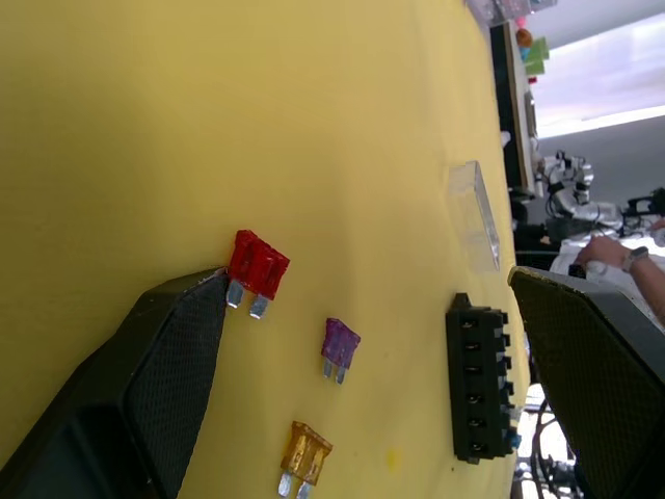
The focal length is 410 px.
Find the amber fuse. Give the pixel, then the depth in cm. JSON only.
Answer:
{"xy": [307, 454], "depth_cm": 11.4}

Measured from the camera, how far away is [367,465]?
14.7 centimetres

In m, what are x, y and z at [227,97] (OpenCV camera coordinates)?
(-0.027, -0.038, 0.104)

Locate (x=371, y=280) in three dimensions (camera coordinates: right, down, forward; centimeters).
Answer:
(1.5, 1.4, 16.5)

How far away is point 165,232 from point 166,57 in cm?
3.9

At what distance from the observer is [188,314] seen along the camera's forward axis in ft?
0.240

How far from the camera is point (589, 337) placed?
2.75 inches

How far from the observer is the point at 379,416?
0.158 meters

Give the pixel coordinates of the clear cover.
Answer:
(476, 212)

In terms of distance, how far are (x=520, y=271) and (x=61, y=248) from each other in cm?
9.5

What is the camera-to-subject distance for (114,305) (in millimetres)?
73

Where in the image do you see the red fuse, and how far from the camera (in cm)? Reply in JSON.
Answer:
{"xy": [257, 266], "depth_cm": 10.3}

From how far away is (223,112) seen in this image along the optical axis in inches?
4.02

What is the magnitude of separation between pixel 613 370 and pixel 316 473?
0.086m

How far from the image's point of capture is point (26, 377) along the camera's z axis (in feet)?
0.199

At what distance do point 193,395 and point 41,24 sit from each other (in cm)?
6.9

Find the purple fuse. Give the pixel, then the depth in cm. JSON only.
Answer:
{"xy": [339, 343], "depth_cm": 13.5}

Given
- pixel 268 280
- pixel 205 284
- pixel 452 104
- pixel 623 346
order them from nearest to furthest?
pixel 623 346, pixel 205 284, pixel 268 280, pixel 452 104

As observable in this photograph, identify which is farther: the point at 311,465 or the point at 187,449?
the point at 311,465

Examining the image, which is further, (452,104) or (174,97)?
(452,104)

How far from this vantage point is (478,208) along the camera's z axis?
298 mm
